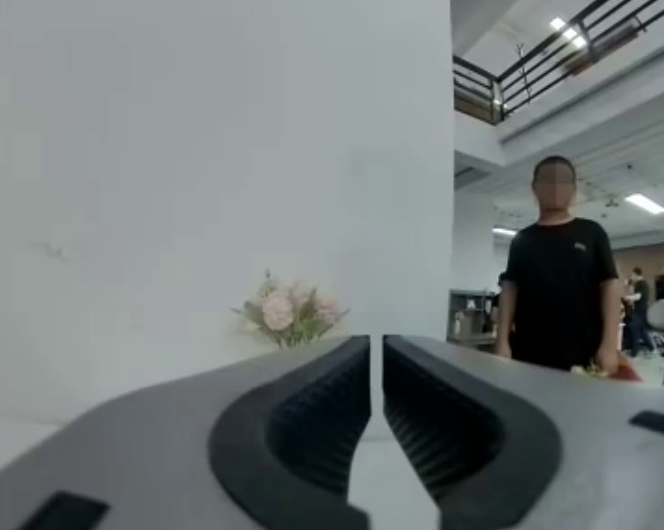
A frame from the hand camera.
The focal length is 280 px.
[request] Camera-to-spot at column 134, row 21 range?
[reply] 41.2 cm
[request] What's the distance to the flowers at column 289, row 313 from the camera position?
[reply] 40.1 cm
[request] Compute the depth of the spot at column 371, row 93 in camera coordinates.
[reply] 54.9 cm
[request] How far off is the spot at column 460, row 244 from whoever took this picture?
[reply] 368.8 cm
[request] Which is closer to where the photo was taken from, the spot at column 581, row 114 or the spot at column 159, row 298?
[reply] the spot at column 159, row 298
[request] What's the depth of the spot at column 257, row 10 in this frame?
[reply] 47.8 cm
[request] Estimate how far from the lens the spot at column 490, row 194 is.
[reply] 365.6 cm
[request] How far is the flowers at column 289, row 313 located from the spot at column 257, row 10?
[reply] 66.2 cm
